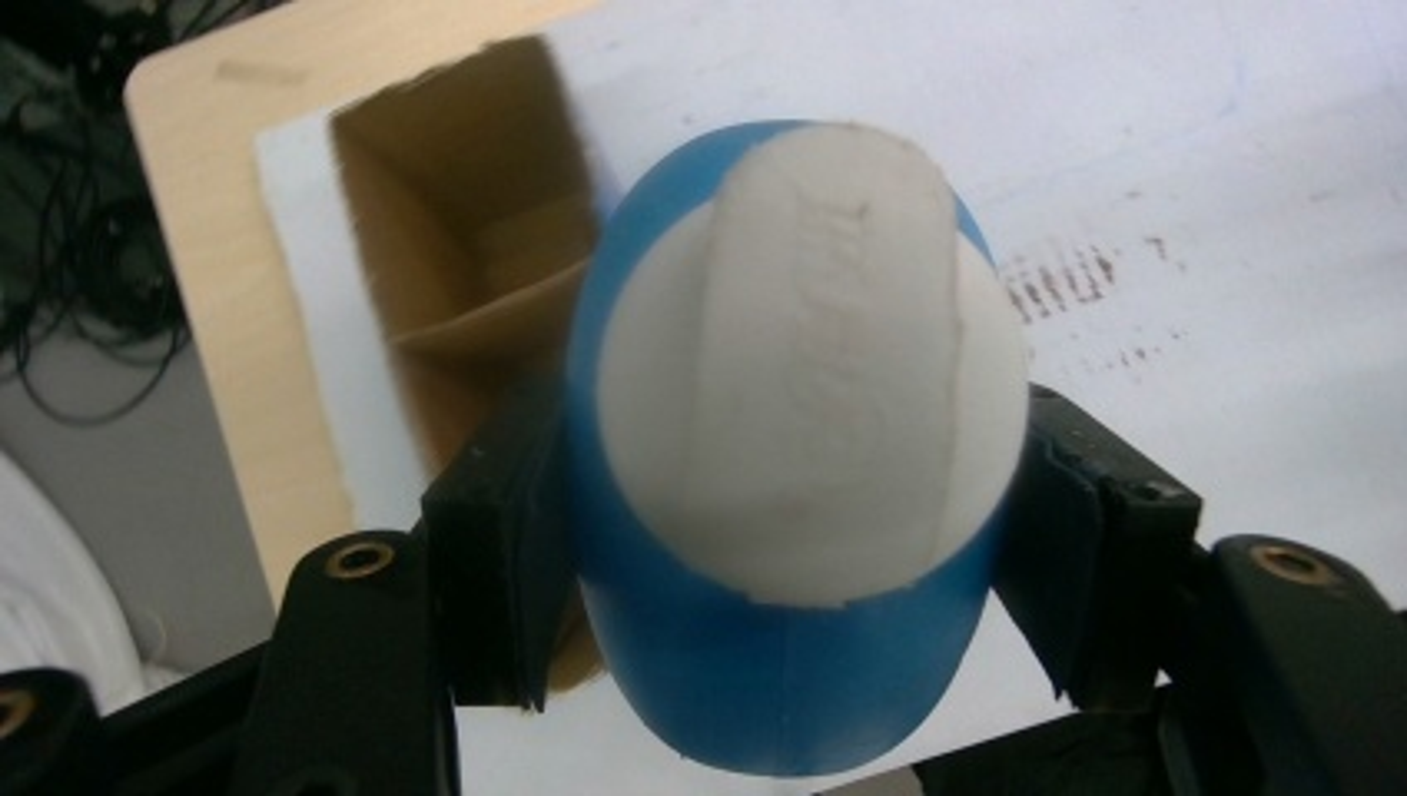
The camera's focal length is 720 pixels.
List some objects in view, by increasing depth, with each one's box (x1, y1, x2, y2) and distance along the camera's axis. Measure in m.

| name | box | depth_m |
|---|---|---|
| brown cardboard box | [332, 40, 601, 687] | 0.389 |
| black cable | [0, 109, 189, 428] | 1.165 |

